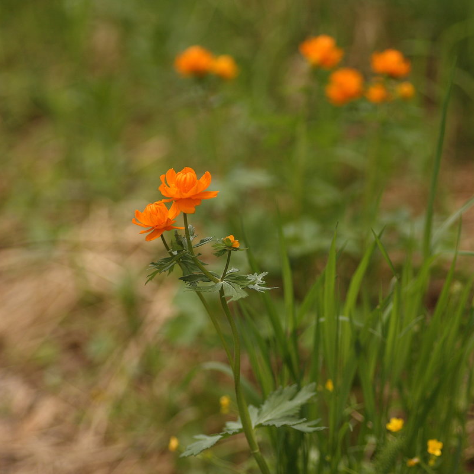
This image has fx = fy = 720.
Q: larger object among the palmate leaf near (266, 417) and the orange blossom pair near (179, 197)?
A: palmate leaf
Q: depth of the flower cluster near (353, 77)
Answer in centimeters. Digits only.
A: 96.6
